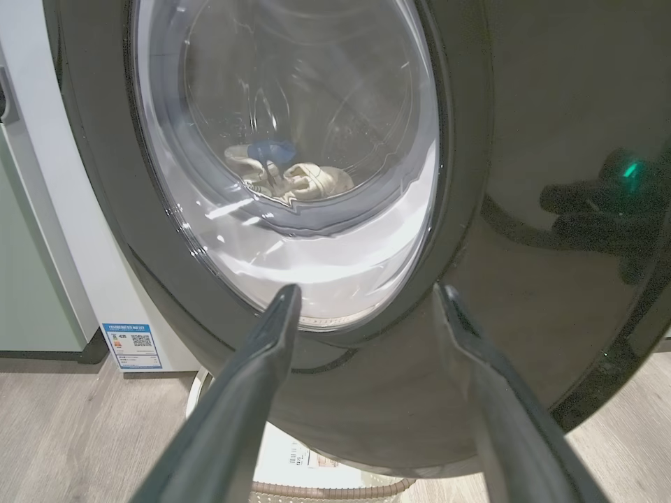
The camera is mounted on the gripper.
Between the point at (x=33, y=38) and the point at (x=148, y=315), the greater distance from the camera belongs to the point at (x=148, y=315).
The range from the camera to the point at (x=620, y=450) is 57.9 cm.
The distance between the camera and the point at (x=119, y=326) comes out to 55.8 cm.
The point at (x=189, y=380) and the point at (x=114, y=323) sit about 18.2 cm from each other.
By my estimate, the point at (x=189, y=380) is 65.8 cm from the camera.
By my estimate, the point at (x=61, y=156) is 39.7 cm from the camera.
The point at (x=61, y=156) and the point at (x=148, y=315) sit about 25.7 cm from each other.
